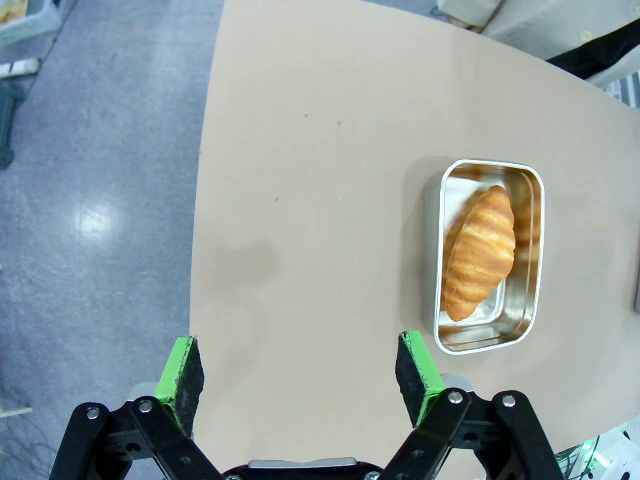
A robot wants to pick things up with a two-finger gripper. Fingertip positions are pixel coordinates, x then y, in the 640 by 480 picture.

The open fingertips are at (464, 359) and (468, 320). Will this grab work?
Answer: Yes

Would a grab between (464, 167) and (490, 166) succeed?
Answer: No

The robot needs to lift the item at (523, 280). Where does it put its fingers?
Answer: [[477, 150], [478, 182]]

